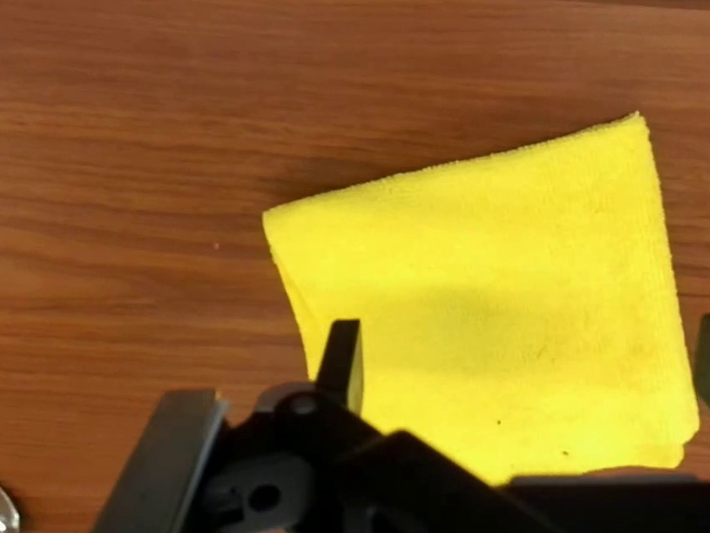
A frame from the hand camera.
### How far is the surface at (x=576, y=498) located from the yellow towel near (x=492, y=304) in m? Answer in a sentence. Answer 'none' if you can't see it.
I'd say 0.16 m.

